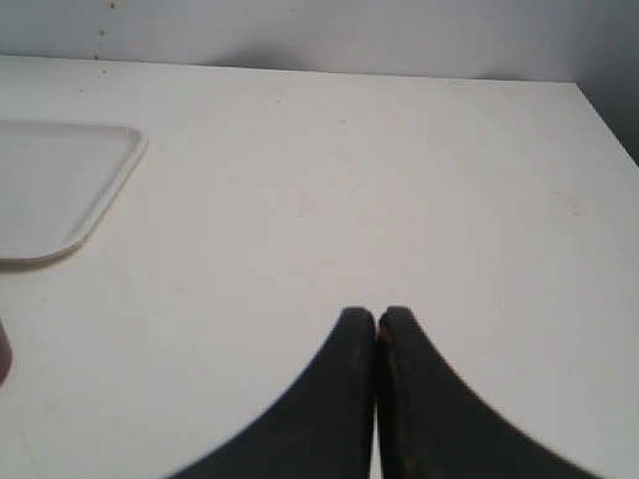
What distance is the white tray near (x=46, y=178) from the robot's fingertips?
about 44.2 cm
